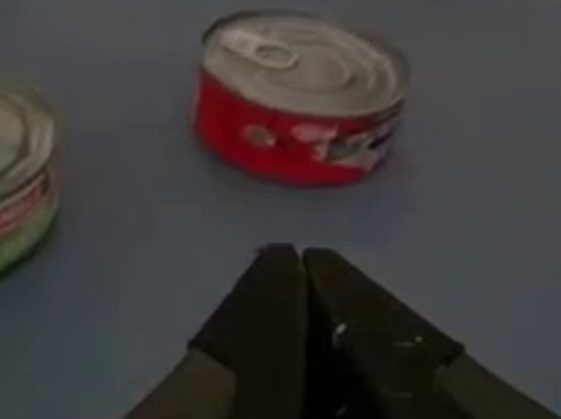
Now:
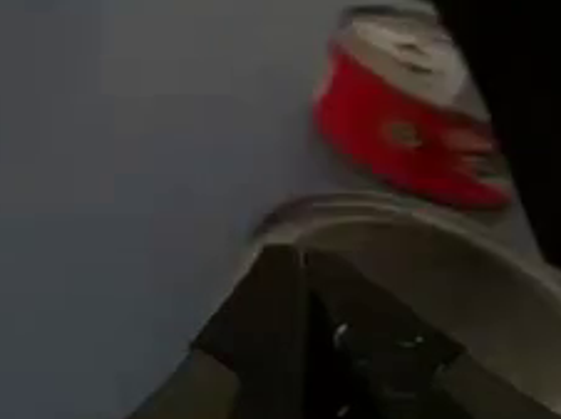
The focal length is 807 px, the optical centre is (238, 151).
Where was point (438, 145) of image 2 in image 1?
[290, 139]
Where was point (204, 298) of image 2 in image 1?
[93, 318]
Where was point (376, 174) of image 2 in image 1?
[251, 173]
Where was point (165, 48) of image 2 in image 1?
[63, 84]
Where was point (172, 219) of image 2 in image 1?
[67, 251]
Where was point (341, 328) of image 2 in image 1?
on the gripper
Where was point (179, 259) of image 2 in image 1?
[72, 286]
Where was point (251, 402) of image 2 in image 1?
on the gripper
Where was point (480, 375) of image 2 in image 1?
on the gripper
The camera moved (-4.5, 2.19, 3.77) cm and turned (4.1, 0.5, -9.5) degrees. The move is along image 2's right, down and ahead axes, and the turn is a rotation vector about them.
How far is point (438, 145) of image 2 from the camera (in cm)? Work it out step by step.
Same point in image 1: (290, 139)
Lens distortion: small
Corrected for the turn = (290, 139) rotated by (-4.1, -0.5, 9.5) degrees = (280, 205)
Shift in x = 280 - 438 = -158 px
Pixels from centre = 280 - 238 = 42 px
Depth = (focal length * move right - pixels from centre * move ahead) / shift = (807 * (-4.5) - 42 * 3.77) / (-158) = (-3631.5 - 158.34) / (-158) = -3789.84 / (-158) = 24.0 cm
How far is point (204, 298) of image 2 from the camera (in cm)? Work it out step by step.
Same point in image 1: (93, 318)
Lens distortion: small
Corrected for the turn = (93, 318) rotated by (-4.1, -0.5, 9.5) degrees = (52, 352)
Shift in x = 52 - 204 = -152 px
Pixels from centre = 52 - 238 = -186 px
Depth = (focal length * move right - pixels from centre * move ahead) / shift = (807 * (-4.5) - (-186) * 3.77) / (-152) = (-3631.5 - (-701.22)) / (-152) = -2930.28 / (-152) = 19.3 cm
